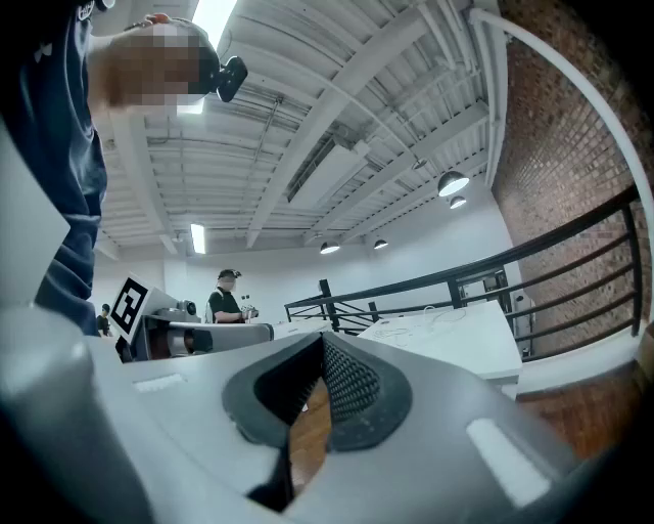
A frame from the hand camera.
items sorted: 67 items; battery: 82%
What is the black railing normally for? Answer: Keeping people from falling
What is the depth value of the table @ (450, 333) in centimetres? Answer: 53 cm
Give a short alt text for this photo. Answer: A wide-angle gripper view of a workspace with white tables, a black railing and a curved brick wall.
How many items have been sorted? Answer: 67 items
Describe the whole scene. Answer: A grey gripper with dark textured fingers fills the foreground of a fisheye view. Behind it are white tables, a black metal railing, a brick wall on the right and a white ceiling with exposed beams and hanging lamps. One person stands close on the left, and others are further back.
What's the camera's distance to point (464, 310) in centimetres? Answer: 68 cm
